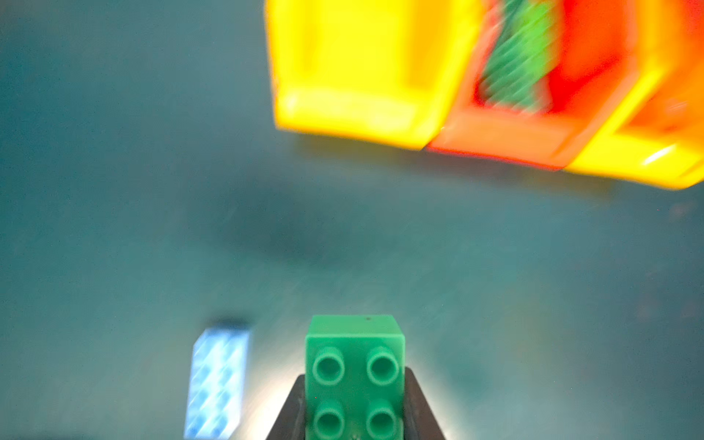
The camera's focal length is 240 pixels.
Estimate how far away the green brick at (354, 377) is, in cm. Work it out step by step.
Physical size ≈ 3.1 cm
Endpoints: (305, 377), (404, 377)
Size in pixels = 404 − 305 = 99 px
Distance from the camera = focal length × physical size ÷ size in pixels = 240 × 3.1 ÷ 99 = 7.5 cm
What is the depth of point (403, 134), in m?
0.187
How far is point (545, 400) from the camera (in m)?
0.225
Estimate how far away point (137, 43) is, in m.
0.212
